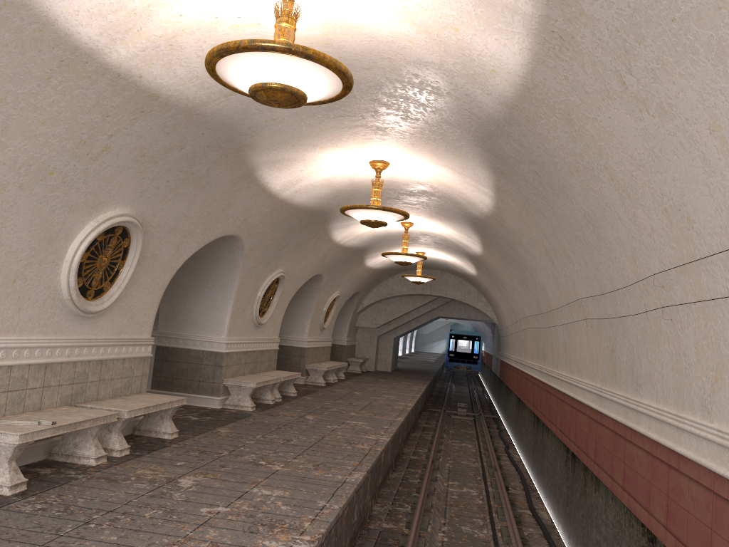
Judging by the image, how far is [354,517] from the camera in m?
6.47

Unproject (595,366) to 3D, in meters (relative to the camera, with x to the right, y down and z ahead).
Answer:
(2.56, 1.03, 6.98)

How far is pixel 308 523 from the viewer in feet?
16.7

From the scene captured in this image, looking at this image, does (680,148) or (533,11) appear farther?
(533,11)

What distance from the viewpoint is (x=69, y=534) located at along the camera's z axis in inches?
172

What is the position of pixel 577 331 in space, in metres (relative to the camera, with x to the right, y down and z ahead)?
(2.68, 0.73, 7.95)

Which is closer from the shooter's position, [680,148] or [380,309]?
[680,148]

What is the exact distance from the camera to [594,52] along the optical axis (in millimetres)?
3553

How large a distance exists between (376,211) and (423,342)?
5266cm

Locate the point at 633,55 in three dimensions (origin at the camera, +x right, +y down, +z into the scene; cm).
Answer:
(138, -111, 323)

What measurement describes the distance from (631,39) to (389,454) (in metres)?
7.58

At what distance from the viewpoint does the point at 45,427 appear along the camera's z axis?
5446 millimetres

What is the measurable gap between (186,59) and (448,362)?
3470cm

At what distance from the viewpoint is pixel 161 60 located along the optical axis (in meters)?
5.25

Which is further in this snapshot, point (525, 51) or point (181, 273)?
point (181, 273)

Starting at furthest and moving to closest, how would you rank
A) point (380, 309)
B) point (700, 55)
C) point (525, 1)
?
point (380, 309), point (525, 1), point (700, 55)

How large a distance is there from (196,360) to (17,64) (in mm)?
7365

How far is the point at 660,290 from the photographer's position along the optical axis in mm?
4487

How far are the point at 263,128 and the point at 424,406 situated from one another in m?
17.0

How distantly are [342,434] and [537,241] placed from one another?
13.3 ft

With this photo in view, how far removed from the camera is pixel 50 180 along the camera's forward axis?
18.3 feet

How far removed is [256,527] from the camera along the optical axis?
489 cm

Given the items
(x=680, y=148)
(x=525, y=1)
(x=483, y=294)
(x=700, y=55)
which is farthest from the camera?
(x=483, y=294)
